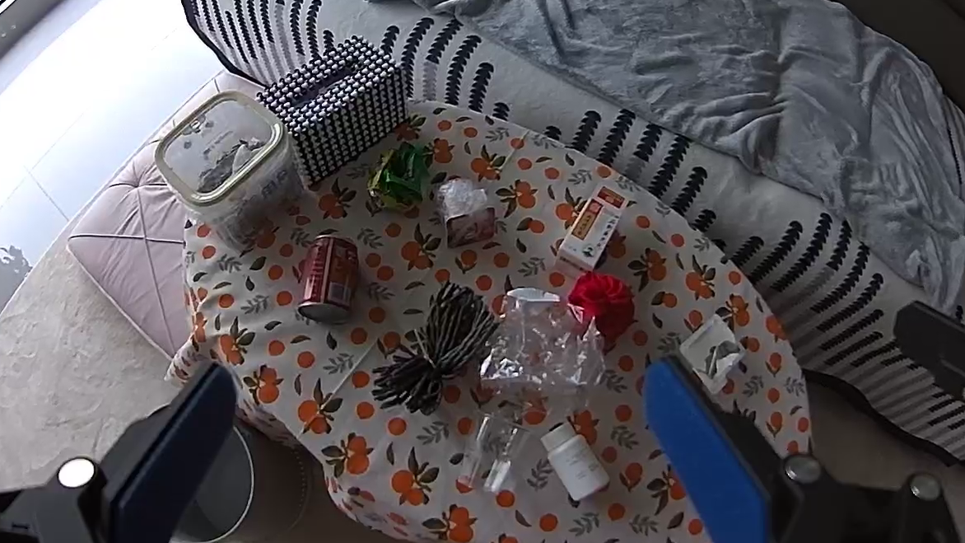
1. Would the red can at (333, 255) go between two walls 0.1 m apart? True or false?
true
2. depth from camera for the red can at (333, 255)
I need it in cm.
Looks like 57.5 cm.
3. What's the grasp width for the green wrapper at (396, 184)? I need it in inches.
Around 2.6 in, I'd say.
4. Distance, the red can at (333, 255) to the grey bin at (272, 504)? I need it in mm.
Approximately 423 mm.
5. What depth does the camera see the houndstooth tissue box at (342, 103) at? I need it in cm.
The houndstooth tissue box at (342, 103) sits about 63.6 cm away.
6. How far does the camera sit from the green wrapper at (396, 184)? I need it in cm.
The camera is 61.3 cm from the green wrapper at (396, 184).
